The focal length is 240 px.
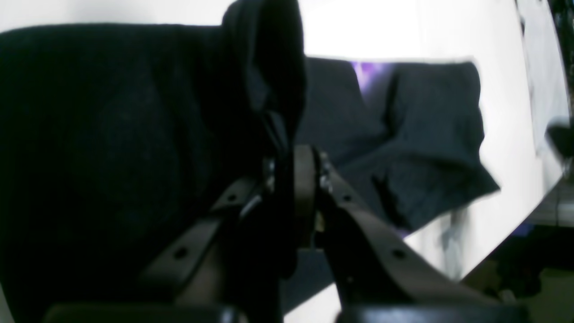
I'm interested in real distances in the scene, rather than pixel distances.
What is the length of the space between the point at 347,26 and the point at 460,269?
345 millimetres

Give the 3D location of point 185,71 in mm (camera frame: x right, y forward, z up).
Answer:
(-55, 127, 48)

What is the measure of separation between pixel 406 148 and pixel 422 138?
32 millimetres

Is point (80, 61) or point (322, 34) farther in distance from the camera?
point (322, 34)

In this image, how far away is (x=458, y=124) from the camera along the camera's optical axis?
0.299 metres

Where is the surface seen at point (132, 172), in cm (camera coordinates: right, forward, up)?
(-7.6, 11.6, -0.4)

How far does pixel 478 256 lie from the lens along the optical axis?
0.364 meters

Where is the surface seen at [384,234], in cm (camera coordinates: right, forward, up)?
(2.6, 6.8, -2.0)

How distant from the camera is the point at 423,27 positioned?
0.297 metres

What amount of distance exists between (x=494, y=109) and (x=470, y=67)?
13.1 centimetres

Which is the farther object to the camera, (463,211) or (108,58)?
(463,211)

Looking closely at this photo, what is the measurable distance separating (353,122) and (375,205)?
80mm

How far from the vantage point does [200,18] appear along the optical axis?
153 millimetres

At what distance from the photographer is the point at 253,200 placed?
8.5cm

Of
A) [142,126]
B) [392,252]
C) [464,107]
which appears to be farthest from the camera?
[464,107]

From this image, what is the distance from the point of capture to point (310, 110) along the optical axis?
19.6 cm

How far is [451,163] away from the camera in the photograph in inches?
11.34

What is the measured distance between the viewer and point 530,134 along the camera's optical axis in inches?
20.03

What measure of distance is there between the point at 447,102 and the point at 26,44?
1.179ft

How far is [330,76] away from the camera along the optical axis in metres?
0.207

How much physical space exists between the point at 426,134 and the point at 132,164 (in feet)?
0.879

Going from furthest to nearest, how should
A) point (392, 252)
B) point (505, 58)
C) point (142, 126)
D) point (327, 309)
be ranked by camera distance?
point (505, 58)
point (327, 309)
point (142, 126)
point (392, 252)

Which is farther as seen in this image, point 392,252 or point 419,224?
point 419,224
